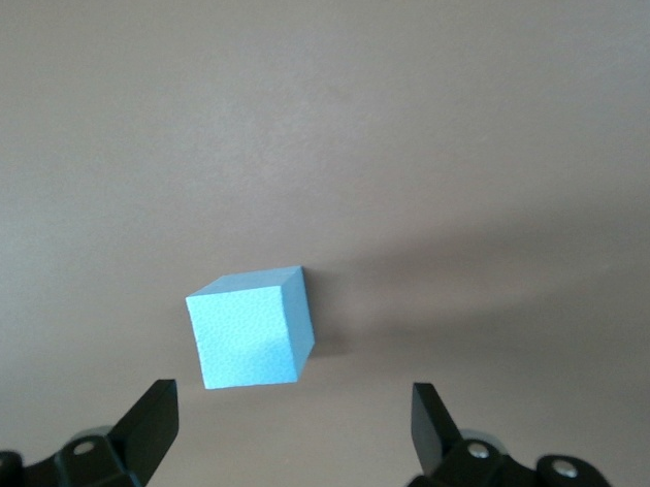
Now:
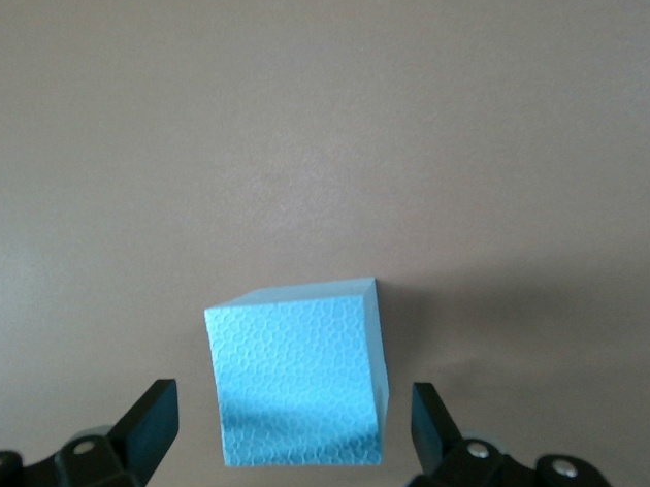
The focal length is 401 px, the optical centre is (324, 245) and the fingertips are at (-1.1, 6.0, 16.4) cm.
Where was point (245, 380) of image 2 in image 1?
[217, 346]
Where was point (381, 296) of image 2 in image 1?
[307, 277]
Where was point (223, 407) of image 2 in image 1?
[203, 363]
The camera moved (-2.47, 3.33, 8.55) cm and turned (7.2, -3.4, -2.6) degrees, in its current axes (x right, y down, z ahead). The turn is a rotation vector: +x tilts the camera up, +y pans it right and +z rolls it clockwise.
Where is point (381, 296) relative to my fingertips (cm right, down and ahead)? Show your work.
In image 1: (307, 277)
Lens distortion: small
With the camera's turn undone = (307, 277) rotated by (-7.2, 3.4, 2.6) degrees = (328, 328)
Parallax in x = 328 - 381 = -53 px
Pixels from centre = 328 - 324 = 4 px
Depth = (focal length × move right - pixels from centre × move ahead) / parallax = (401 × (-2.47) - 4 × 8.55) / (-53) = (-990.47 - 34.2) / (-53) = -1024.67 / (-53) = 19.3 cm
Right of the camera = (x - centre x) × depth / focal length = (381 - 324) × 19.3 / 401 = 2.7 cm
Down from the camera = (y - centre y) × depth / focal length = (296 - 245) × 19.3 / 401 = 2.5 cm
From the fingertips = (right, down, depth) - fingertips = (2.7, 2.5, 19.3) - (-1.1, 6.0, 16.4) = (3.8, -3.5, 2.9) cm
Between the fingers? no
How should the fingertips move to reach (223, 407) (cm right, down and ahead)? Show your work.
In image 1: (203, 363)
Lens distortion: small
With the camera's turn undone = (203, 363) rotated by (-7.2, 3.4, 2.6) degrees = (217, 412)
Parallax in x = 217 - 223 = -6 px, too small to triangulate
Depth by eye ≈ 14.5 cm
Right of the camera = (x - centre x) × depth / focal length = (223 - 324) × 14.5 / 401 = -3.7 cm
Down from the camera = (y - centre y) × depth / focal length = (407 - 245) × 14.5 / 401 = 5.9 cm
From the fingertips = (right, down, depth) - fingertips = (-3.7, 5.9, 14.5) - (-1.1, 6.0, 16.4) = (-2.6, -0.1, -1.9) cm
Between the fingers? maybe
